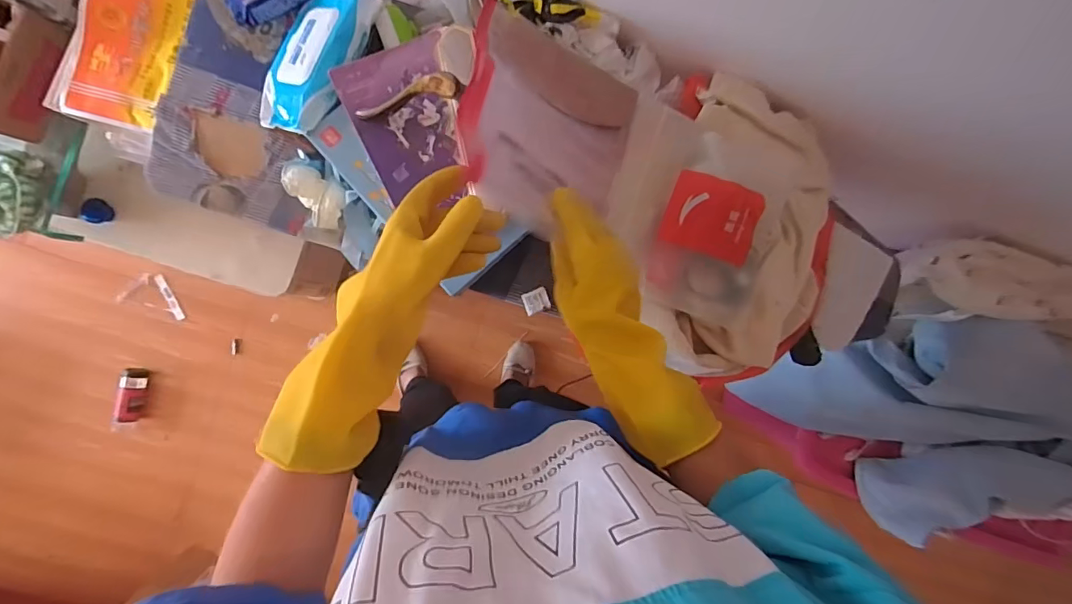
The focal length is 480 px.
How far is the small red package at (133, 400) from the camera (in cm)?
124.3
